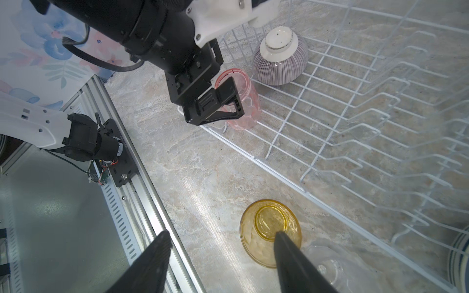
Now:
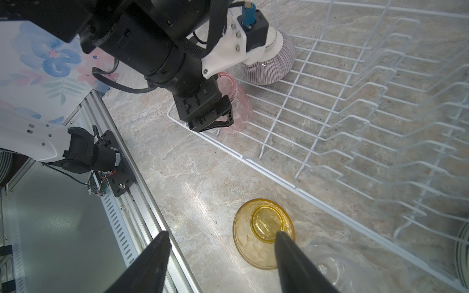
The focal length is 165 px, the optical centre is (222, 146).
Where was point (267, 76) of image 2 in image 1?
[278, 76]
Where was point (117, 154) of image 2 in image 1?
[120, 143]
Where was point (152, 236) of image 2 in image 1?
[154, 229]
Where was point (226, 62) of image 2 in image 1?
moved
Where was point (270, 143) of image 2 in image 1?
[277, 144]
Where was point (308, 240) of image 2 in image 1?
[309, 241]
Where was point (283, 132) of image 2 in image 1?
[291, 134]
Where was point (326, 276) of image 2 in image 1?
[325, 276]
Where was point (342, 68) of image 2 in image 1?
[353, 75]
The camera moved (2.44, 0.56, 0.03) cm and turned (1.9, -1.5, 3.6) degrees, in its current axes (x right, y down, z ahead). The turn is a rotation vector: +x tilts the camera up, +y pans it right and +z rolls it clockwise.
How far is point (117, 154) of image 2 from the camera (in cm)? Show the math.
Match in image 1: (120, 143)
Lens distortion: small
With the camera's turn undone = (120, 143) rotated by (-1.9, 1.5, -3.6) degrees = (126, 155)
Disparity in x = 126 - 117 = 9 px, too small to triangulate
Estimated depth: about 45.7 cm
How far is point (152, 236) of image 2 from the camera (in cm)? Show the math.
Match in image 1: (154, 229)
Lens distortion: small, but non-square pixels can throw off triangulation
Estimated depth: about 37.8 cm
